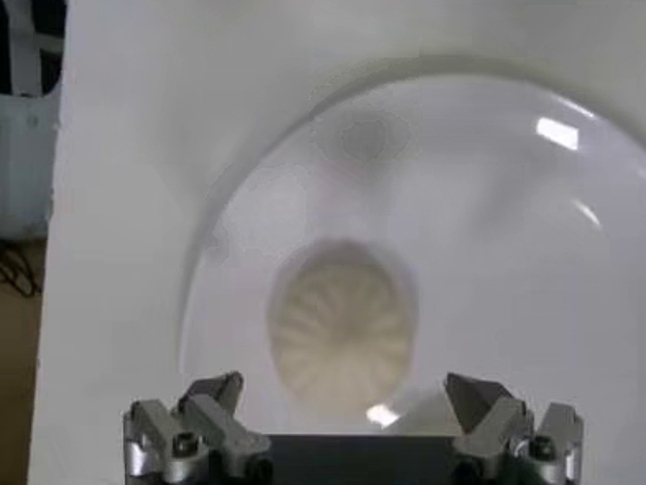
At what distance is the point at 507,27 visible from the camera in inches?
13.14

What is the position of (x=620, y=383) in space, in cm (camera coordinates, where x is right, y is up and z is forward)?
(18.2, -8.6, 32.5)

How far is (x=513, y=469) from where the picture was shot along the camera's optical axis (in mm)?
151

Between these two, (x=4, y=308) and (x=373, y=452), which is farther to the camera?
(x=4, y=308)

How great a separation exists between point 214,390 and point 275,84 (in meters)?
0.20

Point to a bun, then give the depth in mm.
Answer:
[342,323], 272 mm

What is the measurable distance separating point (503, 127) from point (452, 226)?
0.205 feet

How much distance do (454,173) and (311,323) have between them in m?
0.12

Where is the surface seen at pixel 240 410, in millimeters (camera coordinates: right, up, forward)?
(-47, -96, 304)

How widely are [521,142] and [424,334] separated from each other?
0.409ft

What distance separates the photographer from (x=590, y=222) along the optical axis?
32.3cm

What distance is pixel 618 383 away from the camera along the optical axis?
325 millimetres

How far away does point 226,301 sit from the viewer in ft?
0.99

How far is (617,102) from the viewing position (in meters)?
0.34

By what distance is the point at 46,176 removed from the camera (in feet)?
2.69

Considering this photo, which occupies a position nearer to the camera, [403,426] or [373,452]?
[373,452]

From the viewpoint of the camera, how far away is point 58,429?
0.31m

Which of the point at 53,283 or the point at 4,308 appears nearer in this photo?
the point at 53,283
